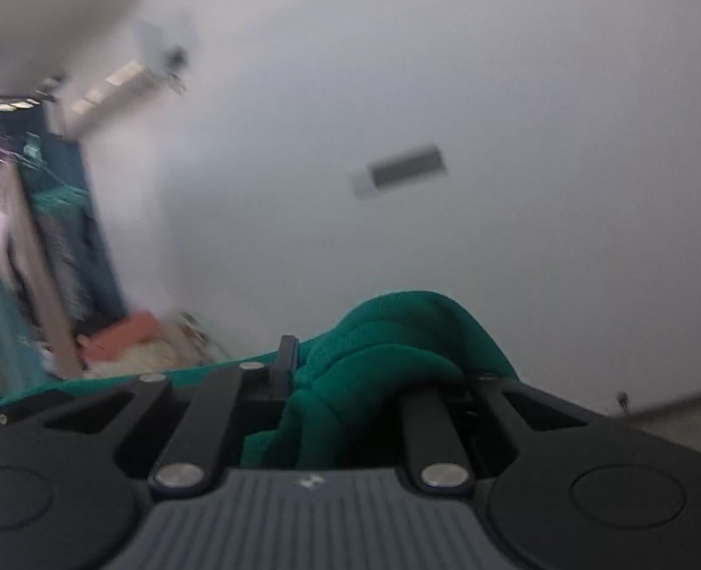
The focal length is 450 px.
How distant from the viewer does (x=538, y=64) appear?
124.6 cm

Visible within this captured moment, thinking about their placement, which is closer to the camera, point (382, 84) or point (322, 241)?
point (382, 84)

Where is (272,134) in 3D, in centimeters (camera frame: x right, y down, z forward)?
(-30.0, -58.3, 165.9)

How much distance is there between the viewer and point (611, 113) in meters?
1.20

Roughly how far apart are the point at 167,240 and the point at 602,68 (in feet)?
6.38

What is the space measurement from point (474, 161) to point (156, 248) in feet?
4.93

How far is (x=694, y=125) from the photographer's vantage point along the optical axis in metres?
1.09

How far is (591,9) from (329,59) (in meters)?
0.96

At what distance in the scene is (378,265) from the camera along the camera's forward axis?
5.433 feet

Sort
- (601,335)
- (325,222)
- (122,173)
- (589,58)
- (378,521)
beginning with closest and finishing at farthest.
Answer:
(378,521)
(589,58)
(601,335)
(325,222)
(122,173)

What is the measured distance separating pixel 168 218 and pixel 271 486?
2.09 metres

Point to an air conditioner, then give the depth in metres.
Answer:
(125,92), 1.741 metres

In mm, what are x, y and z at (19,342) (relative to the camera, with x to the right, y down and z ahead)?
(-1246, 258, 1369)

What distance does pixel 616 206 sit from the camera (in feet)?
4.20

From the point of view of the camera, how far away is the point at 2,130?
58.42 inches

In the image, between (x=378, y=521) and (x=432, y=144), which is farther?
(x=432, y=144)

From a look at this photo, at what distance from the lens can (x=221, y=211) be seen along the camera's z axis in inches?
72.38

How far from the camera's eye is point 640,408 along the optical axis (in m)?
1.43
